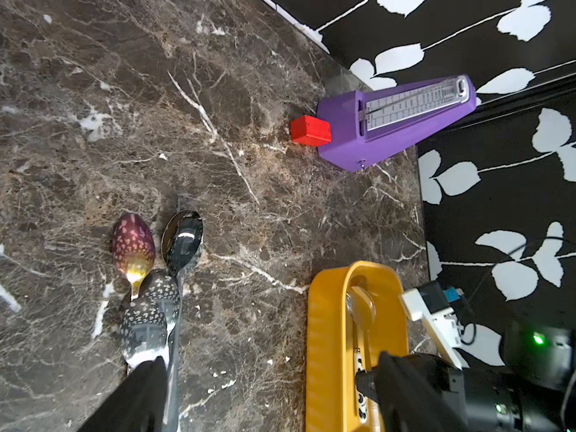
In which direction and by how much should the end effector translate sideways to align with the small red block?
right 0.060 m
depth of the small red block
about 0.430 m
